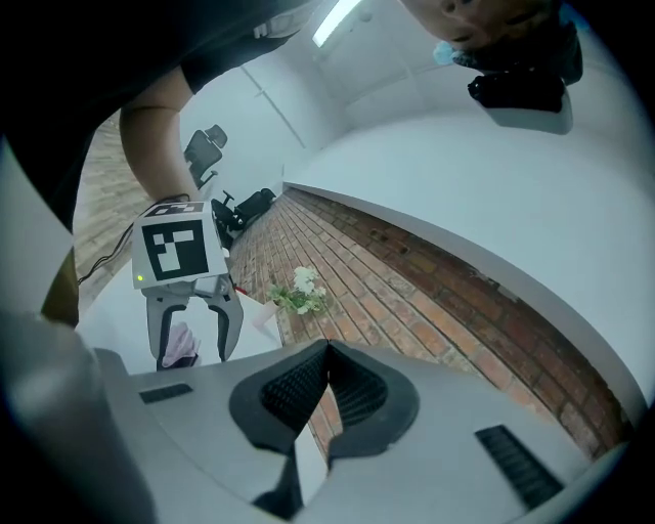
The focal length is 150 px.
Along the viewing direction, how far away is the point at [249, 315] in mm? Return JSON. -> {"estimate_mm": 526}
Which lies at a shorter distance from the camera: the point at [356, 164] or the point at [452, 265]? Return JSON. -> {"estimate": "point at [452, 265]"}
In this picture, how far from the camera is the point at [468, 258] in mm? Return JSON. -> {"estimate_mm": 307}
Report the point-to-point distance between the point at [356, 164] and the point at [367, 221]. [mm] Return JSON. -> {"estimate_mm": 493}
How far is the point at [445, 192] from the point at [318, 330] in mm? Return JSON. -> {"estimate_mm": 608}
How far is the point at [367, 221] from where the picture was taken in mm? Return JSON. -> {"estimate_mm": 711}
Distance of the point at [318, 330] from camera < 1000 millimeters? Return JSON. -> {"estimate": true}
